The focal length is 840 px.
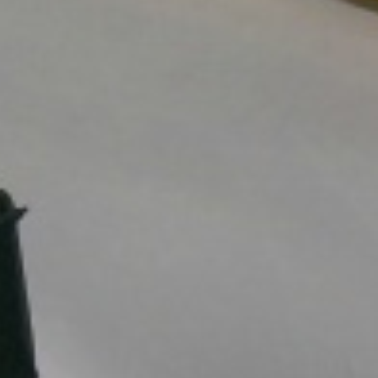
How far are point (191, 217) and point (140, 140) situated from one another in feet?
0.111

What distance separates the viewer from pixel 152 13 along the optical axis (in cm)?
27.7

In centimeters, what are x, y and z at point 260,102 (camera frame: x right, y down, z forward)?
(2.0, -2.4, 23.4)

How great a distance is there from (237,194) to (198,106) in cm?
3.9

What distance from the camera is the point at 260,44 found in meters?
0.255

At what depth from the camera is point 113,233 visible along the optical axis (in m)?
0.204

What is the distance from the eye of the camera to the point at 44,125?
24.0 cm

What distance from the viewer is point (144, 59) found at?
10.13 inches

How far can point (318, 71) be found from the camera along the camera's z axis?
0.792 feet

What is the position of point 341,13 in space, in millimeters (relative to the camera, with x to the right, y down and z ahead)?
(48, -56, 262)

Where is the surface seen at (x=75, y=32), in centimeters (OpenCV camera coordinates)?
(-3.3, -4.8, 27.3)

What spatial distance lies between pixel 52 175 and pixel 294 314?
0.256 ft

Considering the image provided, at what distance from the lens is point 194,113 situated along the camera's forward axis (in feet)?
0.768

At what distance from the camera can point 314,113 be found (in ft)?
0.743

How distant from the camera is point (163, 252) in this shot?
197 mm
